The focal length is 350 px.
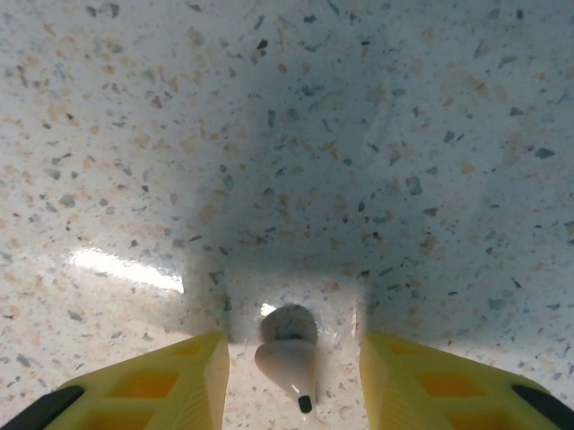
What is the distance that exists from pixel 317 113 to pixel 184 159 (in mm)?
32

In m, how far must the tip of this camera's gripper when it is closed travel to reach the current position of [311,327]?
0.008

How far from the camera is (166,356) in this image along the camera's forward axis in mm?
76

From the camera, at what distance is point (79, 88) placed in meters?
0.076

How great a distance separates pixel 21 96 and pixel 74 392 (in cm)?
6.4

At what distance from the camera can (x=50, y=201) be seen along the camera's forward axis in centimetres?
8.6

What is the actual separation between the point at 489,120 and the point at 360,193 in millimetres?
31

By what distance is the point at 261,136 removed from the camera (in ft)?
0.256

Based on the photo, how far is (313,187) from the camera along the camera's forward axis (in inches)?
3.21

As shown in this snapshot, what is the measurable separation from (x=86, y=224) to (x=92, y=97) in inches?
1.24

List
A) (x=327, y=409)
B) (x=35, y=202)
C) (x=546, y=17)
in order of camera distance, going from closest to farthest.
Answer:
(x=546, y=17)
(x=35, y=202)
(x=327, y=409)

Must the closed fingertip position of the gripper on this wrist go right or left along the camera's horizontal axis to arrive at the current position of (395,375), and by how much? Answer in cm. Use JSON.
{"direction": "right", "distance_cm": 1.9}

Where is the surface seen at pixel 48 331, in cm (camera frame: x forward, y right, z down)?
(10.2, -7.0, 3.3)

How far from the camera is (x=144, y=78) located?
0.075m

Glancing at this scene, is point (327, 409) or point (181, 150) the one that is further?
point (327, 409)

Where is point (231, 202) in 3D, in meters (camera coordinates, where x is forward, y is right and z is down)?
(0.084, -0.013, -0.004)

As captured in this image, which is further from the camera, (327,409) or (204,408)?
(327,409)

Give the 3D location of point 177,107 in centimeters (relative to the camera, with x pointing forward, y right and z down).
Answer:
(7.7, -2.4, -2.4)

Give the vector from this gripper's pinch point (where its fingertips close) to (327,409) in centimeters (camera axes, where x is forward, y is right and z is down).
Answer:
(1.4, 1.1, 2.4)

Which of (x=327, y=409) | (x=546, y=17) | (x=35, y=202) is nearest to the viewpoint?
(x=546, y=17)

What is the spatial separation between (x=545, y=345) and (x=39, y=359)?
146 mm

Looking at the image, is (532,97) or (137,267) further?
(137,267)

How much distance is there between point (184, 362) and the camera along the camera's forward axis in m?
0.073

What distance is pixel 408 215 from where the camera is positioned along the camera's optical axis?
83 millimetres

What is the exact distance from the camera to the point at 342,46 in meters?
0.070

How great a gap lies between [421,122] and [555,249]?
0.047 m

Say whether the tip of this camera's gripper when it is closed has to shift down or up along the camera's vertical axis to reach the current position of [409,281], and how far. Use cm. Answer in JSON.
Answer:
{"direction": "up", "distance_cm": 1.9}
